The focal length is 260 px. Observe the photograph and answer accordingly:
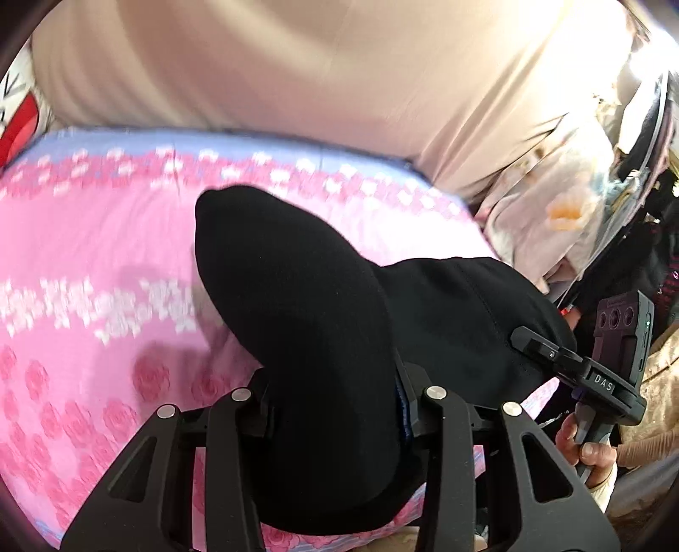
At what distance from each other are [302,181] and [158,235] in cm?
27.5

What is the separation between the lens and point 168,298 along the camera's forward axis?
0.737 ft

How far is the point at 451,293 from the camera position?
195mm

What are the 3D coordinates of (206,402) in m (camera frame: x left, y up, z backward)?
(0.112, -0.109, -0.184)

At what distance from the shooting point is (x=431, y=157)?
60.1 cm

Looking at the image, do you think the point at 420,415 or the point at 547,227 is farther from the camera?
the point at 547,227

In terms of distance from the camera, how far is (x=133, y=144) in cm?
33.5

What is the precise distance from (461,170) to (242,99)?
572 mm

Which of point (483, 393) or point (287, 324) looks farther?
point (483, 393)

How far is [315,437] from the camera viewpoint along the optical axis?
2.69 inches

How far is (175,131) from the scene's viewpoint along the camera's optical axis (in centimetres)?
40.1

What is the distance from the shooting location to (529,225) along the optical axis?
1.924ft

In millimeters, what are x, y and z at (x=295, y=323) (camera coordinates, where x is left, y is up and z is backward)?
(15, -17, -92)

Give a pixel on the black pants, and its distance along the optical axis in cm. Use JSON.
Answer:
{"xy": [297, 297], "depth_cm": 9.9}

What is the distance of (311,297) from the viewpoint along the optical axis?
9.9cm

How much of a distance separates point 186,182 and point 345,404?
1.297 ft

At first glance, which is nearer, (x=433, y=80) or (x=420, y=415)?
(x=420, y=415)

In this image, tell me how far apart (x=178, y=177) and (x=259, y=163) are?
15.8cm
